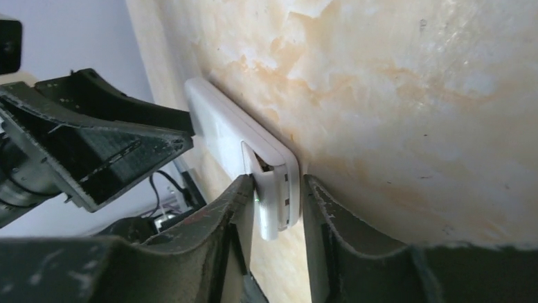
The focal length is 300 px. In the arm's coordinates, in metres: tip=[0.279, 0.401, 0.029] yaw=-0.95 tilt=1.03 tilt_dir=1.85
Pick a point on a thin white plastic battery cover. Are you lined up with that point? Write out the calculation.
Thin white plastic battery cover: at (246, 150)
Going straight down, the gripper lands at: (276, 179)
Gap right in the picture ≈ -0.021 m
Gap up in the picture ≈ 0.007 m
Picture right, in the arm's axes = (cos(yaw), sin(yaw)) = (cos(-0.95), sin(-0.95)) = (0.582, -0.813)
Picture up, in the arm's axes = (-sin(yaw), cos(yaw)) = (0.813, 0.582)
Move = gap right × picture right + gap up × picture up = -0.021 × (0.582, -0.813) + 0.007 × (0.813, 0.582) = (-0.007, 0.021) m
Target = tip + move = (0.279, 0.401) + (-0.007, 0.021) = (0.272, 0.422) m
Distance to move = √((-0.007)² + 0.021²) = 0.022 m
Lined up (within 0.02 m)? 0.022 ≥ 0.02, so no
